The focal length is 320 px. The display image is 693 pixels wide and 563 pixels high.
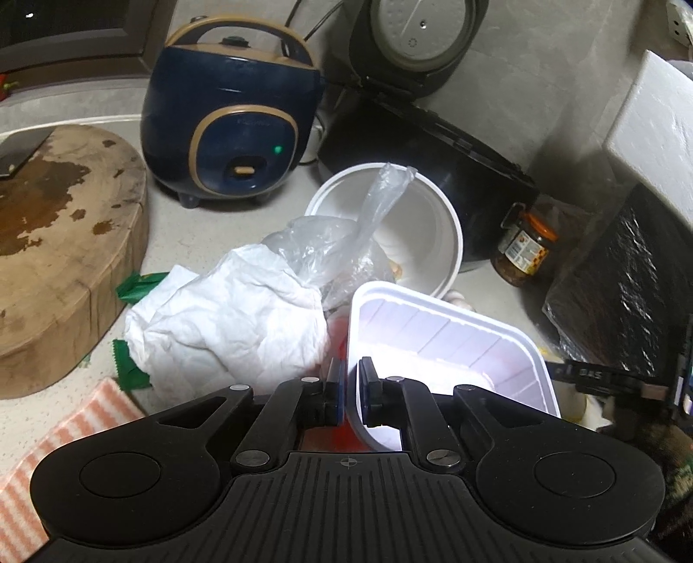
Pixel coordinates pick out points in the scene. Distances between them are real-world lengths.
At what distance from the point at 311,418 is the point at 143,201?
26.5 centimetres

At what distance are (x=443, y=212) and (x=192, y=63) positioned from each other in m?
0.291

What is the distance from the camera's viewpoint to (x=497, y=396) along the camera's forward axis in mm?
84

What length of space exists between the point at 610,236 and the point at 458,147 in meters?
0.234

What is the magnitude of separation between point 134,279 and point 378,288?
0.648 feet

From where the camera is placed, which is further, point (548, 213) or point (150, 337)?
point (548, 213)

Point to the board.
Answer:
[56,243]

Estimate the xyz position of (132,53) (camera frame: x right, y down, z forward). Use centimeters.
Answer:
(-36.2, -38.4, 34.3)

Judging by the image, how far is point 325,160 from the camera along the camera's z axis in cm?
47.7

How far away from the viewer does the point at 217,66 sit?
9.54 inches

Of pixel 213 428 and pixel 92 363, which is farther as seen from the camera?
pixel 92 363

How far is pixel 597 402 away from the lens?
34.7cm

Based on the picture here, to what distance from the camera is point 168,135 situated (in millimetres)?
276

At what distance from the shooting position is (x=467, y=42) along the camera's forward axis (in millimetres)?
468

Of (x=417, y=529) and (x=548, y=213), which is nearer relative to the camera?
(x=417, y=529)

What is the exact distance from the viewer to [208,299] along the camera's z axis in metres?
0.185

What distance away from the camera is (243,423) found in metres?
0.081

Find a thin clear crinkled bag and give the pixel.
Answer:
(342,243)

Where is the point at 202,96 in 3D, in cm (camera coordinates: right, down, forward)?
(-14.4, -18.3, 25.5)
